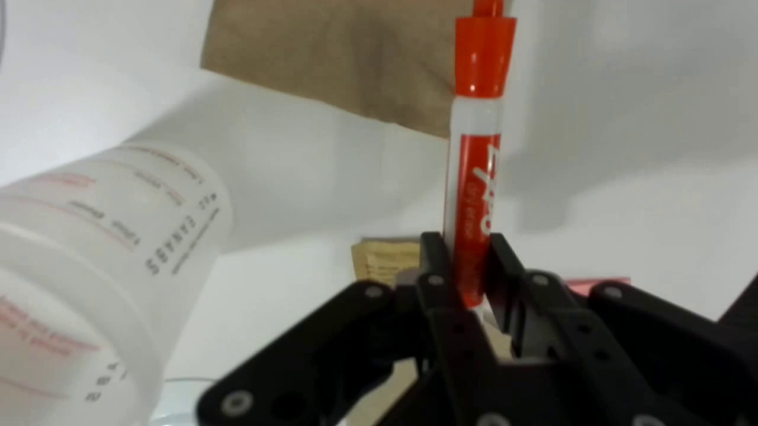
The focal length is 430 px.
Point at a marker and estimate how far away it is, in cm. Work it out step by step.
Location: (485, 30)
Edge pixels: (448, 149), (498, 155)
Span in the image = sqrt((498 - 448)^2 + (155 - 149)^2) = 50 px
Physical span ≈ 1.6 cm
Distance = focal length * physical span / span in the image = 430 * 1.6 / 50 = 13.8 cm
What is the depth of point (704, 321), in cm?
10.9
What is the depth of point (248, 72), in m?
0.169
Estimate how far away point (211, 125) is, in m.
0.191
